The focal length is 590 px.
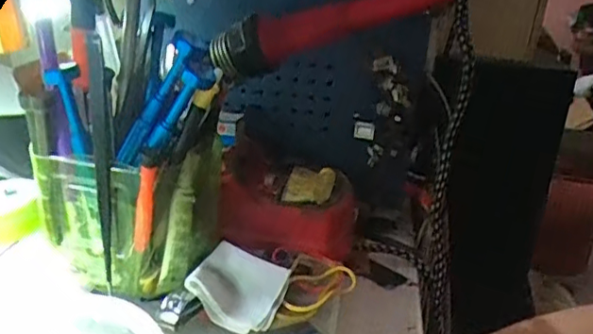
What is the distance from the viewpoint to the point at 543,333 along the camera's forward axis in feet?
0.86

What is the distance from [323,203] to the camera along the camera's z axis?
392 millimetres

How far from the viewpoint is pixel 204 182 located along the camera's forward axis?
1.078 ft

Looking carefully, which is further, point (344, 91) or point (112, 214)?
point (344, 91)

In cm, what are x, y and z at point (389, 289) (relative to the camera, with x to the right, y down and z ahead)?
(6.4, 8.4, 40.7)

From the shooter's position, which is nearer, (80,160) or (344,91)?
(80,160)

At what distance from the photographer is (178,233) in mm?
307

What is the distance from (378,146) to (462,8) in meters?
0.14

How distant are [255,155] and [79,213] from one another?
0.17 m

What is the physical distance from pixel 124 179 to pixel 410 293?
213mm

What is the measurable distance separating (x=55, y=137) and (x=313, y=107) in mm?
203

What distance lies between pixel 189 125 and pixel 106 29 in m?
0.08

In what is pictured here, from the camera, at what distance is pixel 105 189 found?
28.7 centimetres

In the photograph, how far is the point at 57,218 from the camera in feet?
1.00

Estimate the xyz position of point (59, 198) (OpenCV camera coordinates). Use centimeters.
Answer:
(-12.1, 1.6, 30.1)

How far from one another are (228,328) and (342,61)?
0.691 ft

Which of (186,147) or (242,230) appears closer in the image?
(186,147)

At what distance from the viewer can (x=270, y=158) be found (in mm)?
446

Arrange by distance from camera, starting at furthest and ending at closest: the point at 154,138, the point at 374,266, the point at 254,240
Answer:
the point at 374,266 > the point at 254,240 > the point at 154,138

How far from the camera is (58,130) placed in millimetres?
289

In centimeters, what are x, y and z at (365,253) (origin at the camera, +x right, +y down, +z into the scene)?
(5.0, 6.2, 42.5)

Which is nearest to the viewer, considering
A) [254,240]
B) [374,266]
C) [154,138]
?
[154,138]

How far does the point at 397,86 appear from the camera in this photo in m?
0.41
